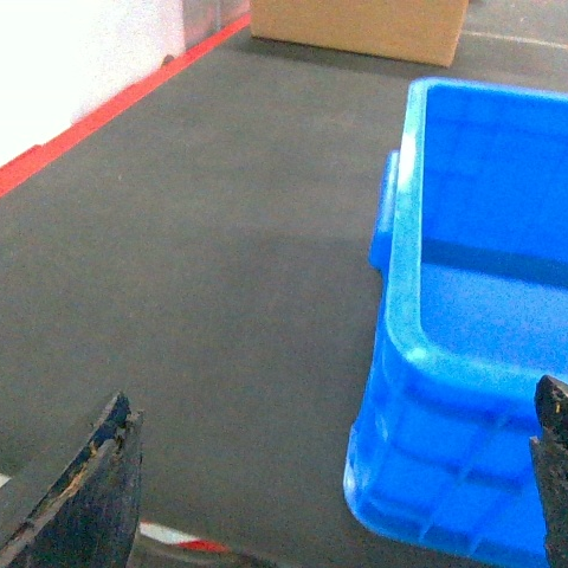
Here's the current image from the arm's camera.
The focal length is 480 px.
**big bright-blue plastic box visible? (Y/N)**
Y

